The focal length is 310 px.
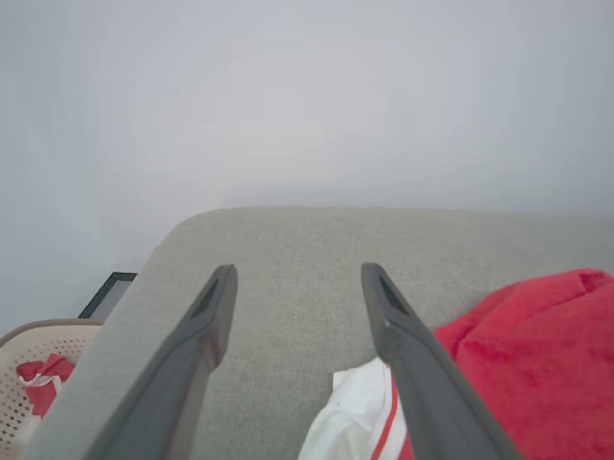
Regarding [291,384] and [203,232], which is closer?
[291,384]

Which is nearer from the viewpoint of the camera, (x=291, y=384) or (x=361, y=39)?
(x=291, y=384)

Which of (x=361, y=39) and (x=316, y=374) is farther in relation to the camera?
(x=361, y=39)

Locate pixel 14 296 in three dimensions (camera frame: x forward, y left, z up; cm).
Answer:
(58.5, 56.5, -13.0)

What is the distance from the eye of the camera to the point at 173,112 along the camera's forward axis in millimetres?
545

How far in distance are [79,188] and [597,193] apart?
106.2 centimetres

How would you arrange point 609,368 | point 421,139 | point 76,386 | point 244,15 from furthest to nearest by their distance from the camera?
point 421,139
point 244,15
point 76,386
point 609,368

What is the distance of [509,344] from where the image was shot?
0.743 ft

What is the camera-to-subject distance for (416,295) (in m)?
0.315

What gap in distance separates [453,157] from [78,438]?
0.625 meters

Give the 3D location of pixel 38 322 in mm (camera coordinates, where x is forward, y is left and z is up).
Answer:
(591, 521, -181)

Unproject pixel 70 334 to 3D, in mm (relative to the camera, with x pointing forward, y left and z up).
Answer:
(601, 462, -205)

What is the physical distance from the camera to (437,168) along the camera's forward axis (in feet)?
1.901

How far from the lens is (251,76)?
19.39 inches

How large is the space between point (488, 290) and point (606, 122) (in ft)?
1.443

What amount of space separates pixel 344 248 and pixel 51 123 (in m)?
0.607

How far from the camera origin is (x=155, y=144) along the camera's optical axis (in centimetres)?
59.1

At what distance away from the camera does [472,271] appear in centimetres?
33.6

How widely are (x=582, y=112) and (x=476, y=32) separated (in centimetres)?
23.6

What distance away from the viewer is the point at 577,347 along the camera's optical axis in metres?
0.216

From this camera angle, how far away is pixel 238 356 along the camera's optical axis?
282 mm

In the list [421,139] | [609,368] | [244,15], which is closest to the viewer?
[609,368]

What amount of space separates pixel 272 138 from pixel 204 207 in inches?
9.13
